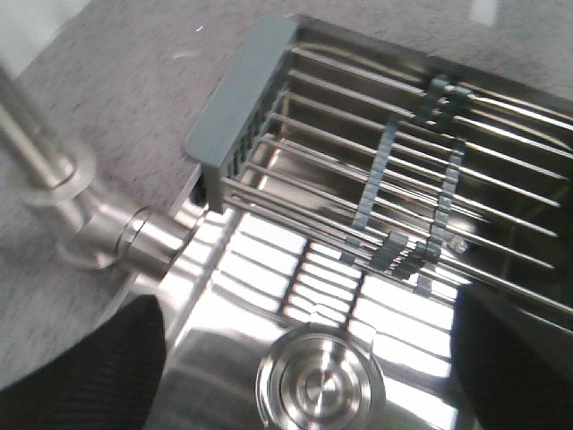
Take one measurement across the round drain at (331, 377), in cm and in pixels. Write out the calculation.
True span: about 12.0 cm
Endpoints: (258, 377), (381, 377)
Span in the image = 381 - 258 = 123 px
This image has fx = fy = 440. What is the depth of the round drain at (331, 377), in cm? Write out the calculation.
Distance = focal length * true span / span in the image = 440 * 12.0 / 123 = 42.9 cm
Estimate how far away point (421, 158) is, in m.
0.427
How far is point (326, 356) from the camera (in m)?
0.433
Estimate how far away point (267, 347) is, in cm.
44.3
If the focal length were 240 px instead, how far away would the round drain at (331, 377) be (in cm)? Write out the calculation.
Distance = focal length * true span / span in the image = 240 * 12.0 / 123 = 23.4 cm
